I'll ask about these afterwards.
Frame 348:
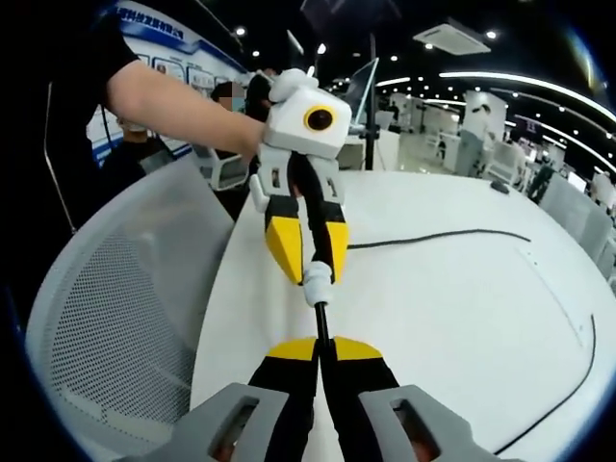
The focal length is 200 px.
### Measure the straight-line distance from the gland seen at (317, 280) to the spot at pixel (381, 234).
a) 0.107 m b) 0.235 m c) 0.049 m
b)

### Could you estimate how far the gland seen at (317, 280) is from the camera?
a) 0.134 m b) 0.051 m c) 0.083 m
a)

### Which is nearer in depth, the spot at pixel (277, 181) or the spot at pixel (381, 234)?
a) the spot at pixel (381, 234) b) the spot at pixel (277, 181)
b)

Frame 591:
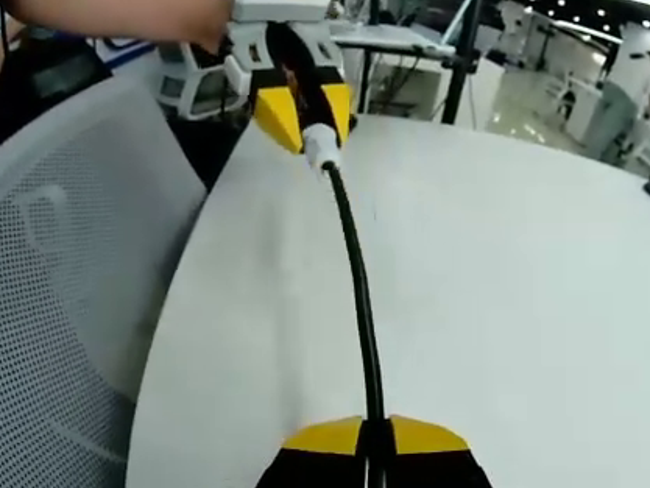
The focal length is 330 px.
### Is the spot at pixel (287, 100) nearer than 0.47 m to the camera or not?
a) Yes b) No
a)

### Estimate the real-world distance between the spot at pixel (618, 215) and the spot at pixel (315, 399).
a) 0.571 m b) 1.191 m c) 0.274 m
a)

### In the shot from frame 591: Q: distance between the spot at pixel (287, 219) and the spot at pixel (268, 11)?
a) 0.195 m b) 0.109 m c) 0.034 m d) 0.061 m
a)

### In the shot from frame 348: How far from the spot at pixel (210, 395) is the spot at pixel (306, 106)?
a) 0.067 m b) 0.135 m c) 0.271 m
c)

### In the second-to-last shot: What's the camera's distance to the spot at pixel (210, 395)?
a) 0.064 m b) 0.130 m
b)

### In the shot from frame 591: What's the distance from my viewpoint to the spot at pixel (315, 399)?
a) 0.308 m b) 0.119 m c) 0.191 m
c)

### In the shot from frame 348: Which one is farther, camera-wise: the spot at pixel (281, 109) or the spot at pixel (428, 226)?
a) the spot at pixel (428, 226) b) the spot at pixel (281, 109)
a)

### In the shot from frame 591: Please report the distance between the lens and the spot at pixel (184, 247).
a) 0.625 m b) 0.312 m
b)

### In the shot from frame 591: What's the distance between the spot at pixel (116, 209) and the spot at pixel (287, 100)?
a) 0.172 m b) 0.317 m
a)

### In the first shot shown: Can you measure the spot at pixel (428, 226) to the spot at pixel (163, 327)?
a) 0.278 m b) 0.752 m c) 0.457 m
c)

